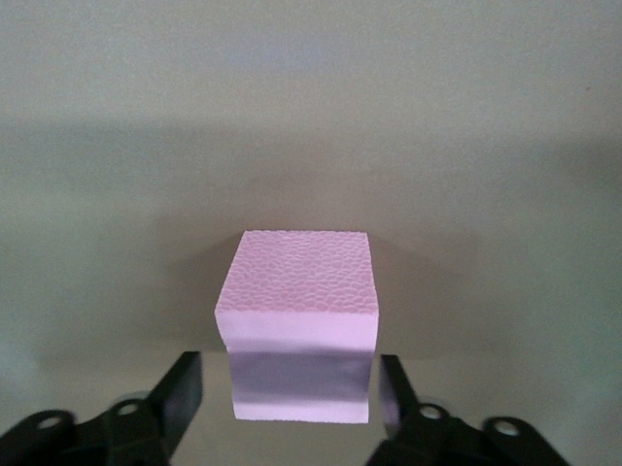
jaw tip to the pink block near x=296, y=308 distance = 47mm.
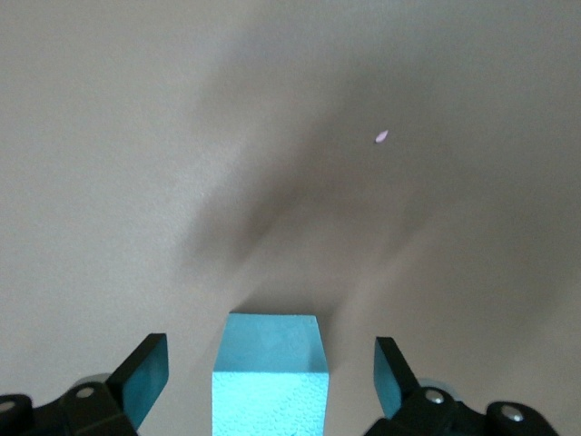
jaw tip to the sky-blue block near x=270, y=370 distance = 18mm.
